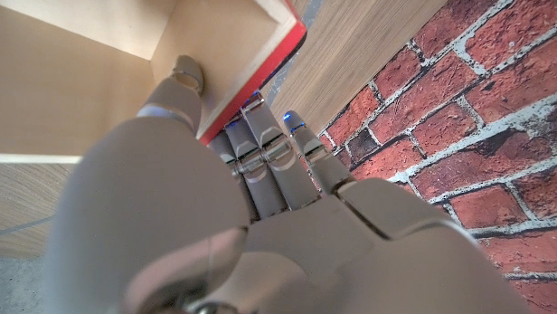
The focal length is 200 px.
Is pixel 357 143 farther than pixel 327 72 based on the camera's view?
Yes

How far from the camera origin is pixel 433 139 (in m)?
0.41

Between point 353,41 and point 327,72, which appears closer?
point 353,41

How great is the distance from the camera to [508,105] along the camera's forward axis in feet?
1.07

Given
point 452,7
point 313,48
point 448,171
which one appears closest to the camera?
point 313,48

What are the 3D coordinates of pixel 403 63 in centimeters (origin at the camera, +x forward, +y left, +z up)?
(40.9, -24.4, 16.7)

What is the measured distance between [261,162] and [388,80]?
0.43 m

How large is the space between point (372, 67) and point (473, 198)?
0.29 metres

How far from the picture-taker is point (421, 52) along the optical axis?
15.13 inches

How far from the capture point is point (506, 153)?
33.8cm

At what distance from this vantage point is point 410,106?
1.375 feet

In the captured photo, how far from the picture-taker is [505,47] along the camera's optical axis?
1.031 ft

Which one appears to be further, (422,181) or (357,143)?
(357,143)

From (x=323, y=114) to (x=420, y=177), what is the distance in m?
0.25

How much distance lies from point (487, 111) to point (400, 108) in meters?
0.13

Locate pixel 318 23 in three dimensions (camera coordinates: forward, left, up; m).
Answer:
(0.254, -0.049, 0.149)

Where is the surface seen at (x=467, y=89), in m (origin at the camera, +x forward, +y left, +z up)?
(0.355, -0.317, 0.104)

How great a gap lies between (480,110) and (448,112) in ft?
0.14

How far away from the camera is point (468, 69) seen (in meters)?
0.35

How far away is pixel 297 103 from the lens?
1.329 ft

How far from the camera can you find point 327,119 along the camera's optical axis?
557 millimetres

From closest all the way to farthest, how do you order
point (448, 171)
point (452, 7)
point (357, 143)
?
1. point (452, 7)
2. point (448, 171)
3. point (357, 143)

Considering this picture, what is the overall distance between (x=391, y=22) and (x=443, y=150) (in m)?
0.24
